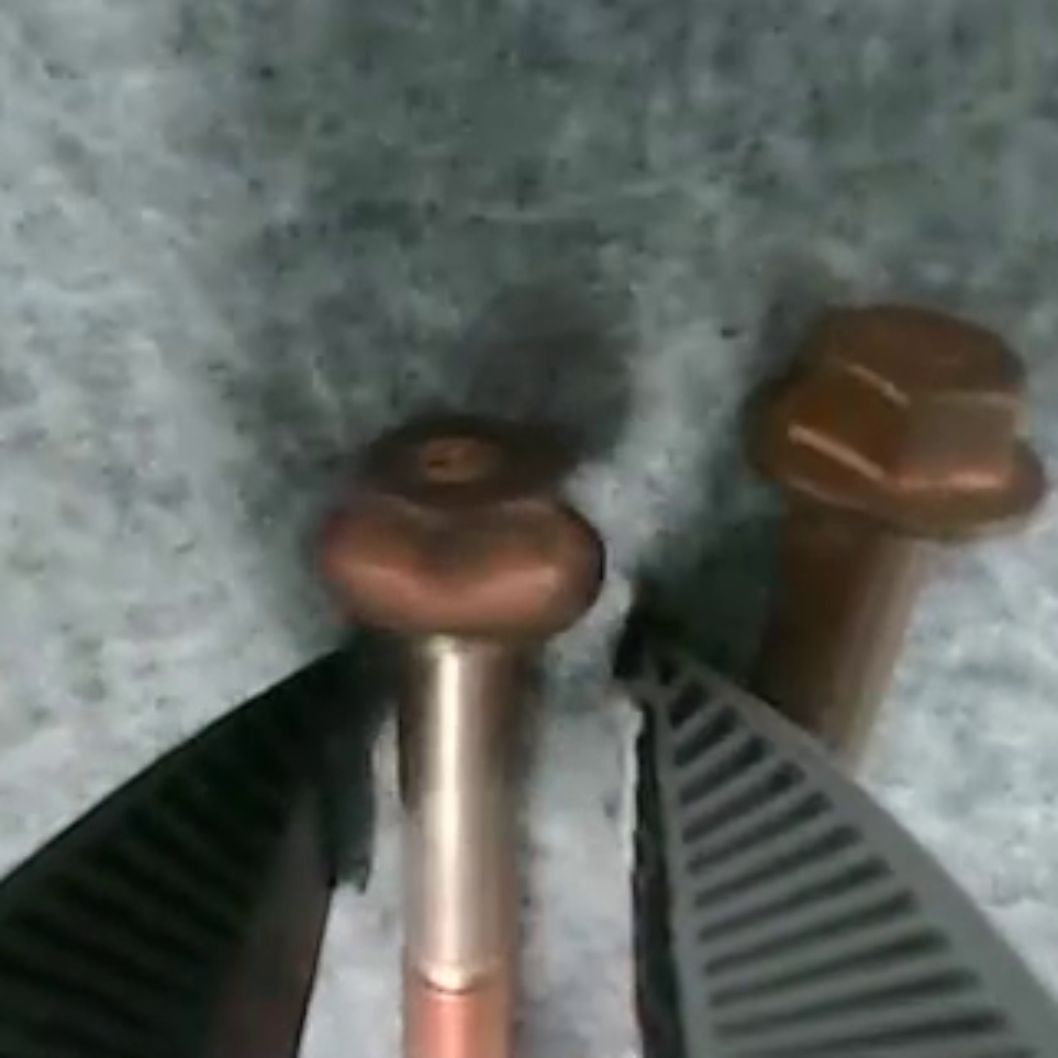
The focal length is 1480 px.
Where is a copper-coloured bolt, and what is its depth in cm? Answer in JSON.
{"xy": [891, 426], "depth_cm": 9.8}
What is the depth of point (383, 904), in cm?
12.8
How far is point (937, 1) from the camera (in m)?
0.097
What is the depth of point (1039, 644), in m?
0.117
